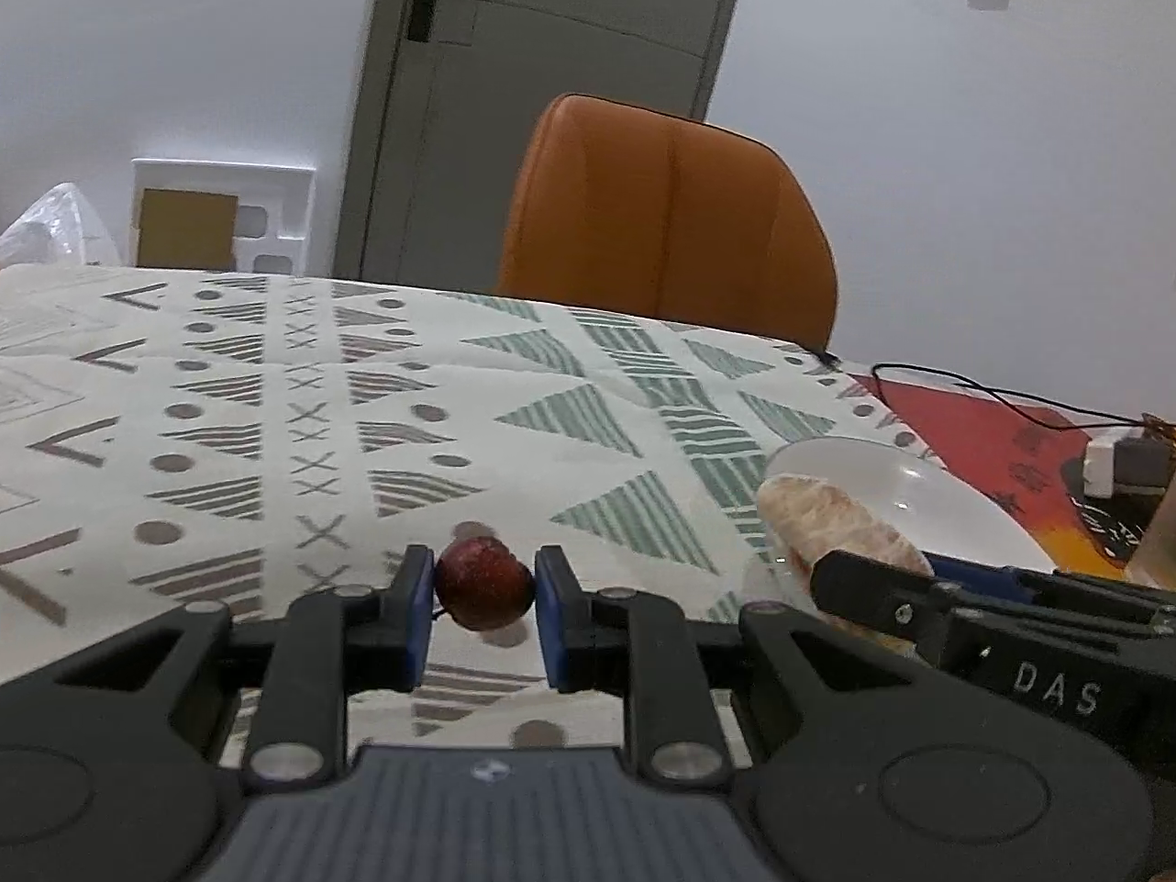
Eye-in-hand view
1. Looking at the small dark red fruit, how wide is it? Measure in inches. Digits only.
0.8
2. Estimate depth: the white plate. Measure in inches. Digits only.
13.1
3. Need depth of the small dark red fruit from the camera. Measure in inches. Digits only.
5.2
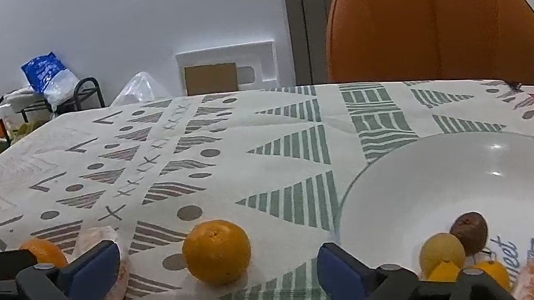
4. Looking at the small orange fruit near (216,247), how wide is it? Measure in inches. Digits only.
1.6
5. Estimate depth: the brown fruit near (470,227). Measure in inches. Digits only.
7.0
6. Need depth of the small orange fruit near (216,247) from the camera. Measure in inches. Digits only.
8.3
